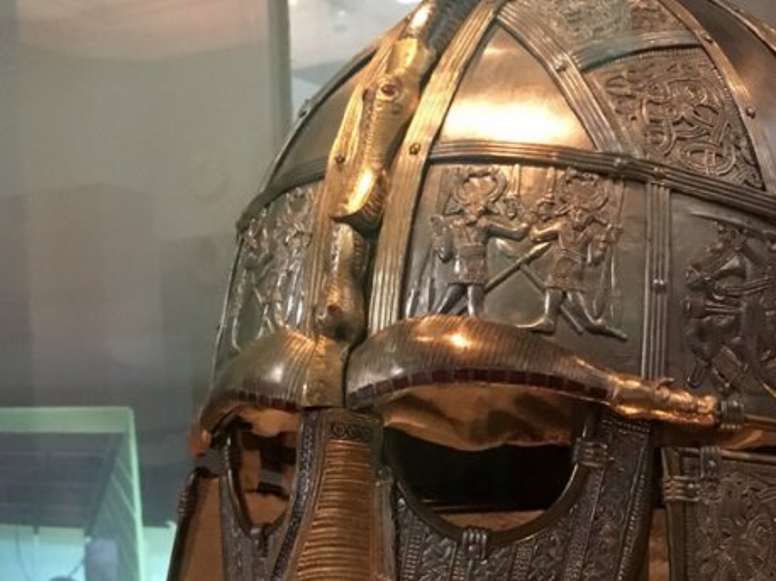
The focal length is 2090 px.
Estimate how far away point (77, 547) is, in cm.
78.6
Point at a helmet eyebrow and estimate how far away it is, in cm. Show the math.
Location: (509, 366)
Edge pixels: (356, 349), (726, 403)
Size in pixels = √((726 − 356)² + (403 − 349)²) = 374 px
True size ≈ 9.8 cm
Distance = focal length × true size / size in pixels = 2090 × 9.8 / 374 = 54.8 cm
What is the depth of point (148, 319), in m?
0.822
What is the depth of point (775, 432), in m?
0.577
